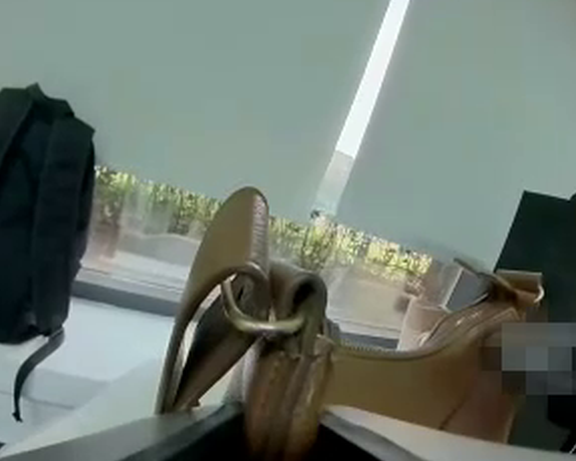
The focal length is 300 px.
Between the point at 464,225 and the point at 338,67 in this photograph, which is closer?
the point at 338,67

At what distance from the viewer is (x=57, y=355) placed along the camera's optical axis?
0.470 meters

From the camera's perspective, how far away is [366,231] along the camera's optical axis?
0.818 m

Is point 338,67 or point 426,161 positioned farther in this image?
point 426,161

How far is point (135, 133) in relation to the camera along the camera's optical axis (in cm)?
59.9

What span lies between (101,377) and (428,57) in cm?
110.6

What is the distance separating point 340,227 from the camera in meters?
0.831

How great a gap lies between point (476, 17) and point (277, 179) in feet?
2.725

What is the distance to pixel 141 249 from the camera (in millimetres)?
936

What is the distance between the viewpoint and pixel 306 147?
732mm

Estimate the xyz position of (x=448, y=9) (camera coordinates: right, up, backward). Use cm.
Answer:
(47.3, 65.9, -73.6)

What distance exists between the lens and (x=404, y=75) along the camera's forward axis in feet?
2.446

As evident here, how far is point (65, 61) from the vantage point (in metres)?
0.502

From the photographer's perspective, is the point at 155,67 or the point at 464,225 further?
the point at 464,225

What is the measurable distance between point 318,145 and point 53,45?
2.109ft

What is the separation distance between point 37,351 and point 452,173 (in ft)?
3.769

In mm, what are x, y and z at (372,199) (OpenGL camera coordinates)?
(227, 85, -802)
